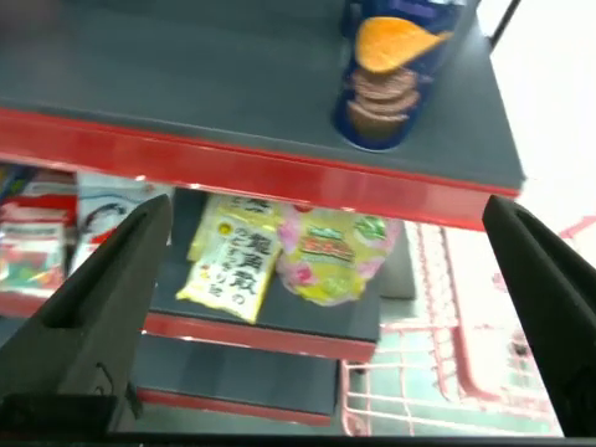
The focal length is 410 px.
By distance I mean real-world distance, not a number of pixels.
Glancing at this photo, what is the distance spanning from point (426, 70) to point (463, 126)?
0.10 metres

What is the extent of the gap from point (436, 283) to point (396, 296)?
73.7cm

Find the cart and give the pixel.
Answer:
(426, 385)

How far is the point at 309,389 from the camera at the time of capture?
989 millimetres

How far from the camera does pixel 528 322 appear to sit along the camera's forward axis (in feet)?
0.33

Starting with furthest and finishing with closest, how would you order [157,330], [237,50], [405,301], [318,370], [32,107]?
[405,301], [318,370], [157,330], [237,50], [32,107]

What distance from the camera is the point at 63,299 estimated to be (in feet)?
0.27

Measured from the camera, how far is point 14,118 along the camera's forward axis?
29.5 cm

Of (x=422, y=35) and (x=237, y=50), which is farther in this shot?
(x=237, y=50)

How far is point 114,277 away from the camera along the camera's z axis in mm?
89

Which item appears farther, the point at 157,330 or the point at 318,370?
the point at 318,370

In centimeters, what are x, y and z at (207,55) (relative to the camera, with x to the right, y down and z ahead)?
(-8.0, -14.9, 35.7)

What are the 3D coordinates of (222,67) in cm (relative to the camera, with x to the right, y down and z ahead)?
(-6.5, -13.4, 34.8)

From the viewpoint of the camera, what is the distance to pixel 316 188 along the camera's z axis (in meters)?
0.32

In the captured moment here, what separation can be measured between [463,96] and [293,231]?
0.30 metres

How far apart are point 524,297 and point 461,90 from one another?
310 millimetres

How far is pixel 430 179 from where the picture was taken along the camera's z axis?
0.31 meters

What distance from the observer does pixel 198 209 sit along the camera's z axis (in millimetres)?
749
